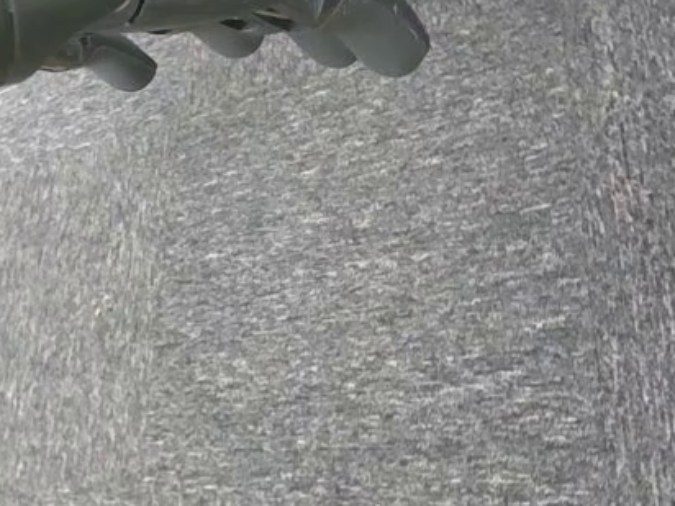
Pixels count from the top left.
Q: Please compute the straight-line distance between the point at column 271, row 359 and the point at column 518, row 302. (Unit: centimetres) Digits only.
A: 25.8
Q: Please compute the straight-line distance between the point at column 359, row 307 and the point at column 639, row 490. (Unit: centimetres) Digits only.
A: 28.7
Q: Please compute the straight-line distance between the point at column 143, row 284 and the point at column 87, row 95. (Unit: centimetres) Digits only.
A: 36.6
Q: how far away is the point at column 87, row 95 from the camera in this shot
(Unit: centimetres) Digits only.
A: 106.1
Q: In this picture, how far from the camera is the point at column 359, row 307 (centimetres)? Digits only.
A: 70.8
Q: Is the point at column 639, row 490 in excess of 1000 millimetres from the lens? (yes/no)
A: no
